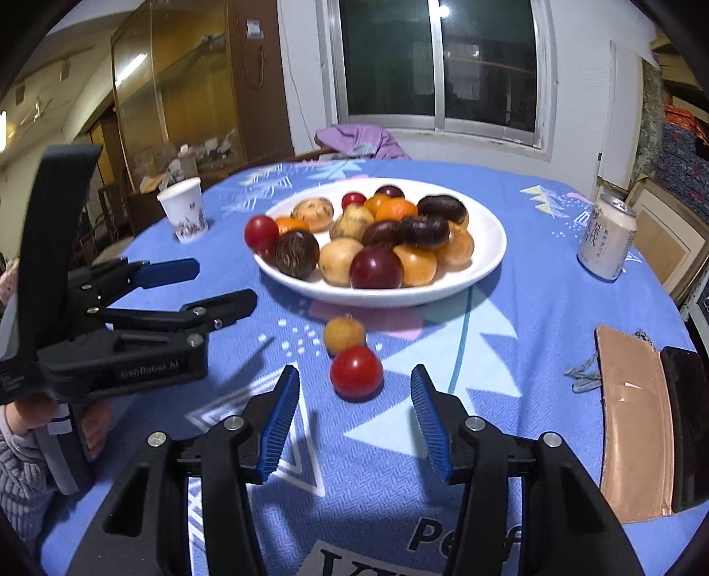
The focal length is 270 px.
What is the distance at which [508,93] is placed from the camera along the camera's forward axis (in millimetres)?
915

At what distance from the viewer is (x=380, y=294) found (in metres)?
0.173

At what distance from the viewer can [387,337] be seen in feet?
0.642

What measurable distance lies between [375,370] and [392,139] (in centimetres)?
110.6

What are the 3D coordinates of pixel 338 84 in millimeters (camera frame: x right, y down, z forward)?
(-97, -1209, 1160)

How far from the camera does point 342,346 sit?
0.172 metres

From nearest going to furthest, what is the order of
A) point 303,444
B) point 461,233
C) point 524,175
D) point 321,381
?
1. point 303,444
2. point 321,381
3. point 461,233
4. point 524,175

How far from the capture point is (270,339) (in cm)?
20.2

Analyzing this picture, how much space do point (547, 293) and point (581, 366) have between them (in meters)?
0.087

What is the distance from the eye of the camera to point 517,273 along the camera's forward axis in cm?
24.0

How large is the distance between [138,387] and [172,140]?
6.439ft

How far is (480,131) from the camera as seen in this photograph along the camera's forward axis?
1104 millimetres

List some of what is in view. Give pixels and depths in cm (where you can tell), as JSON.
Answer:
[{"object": "white plate", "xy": [488, 262]}, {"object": "tan case", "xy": [638, 426]}, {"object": "drink can", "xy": [607, 239]}, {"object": "small tan fruit", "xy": [344, 332], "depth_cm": 17.4}, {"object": "red fruit", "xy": [356, 371], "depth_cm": 15.0}, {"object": "paper cup", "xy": [184, 215], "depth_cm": 32.6}]

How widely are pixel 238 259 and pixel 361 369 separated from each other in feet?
0.715

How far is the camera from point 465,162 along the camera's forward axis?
3.783ft

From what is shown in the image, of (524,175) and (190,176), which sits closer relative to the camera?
(524,175)

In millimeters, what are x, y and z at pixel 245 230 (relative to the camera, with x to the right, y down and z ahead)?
(-94, -61, 213)

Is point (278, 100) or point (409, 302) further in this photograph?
point (278, 100)
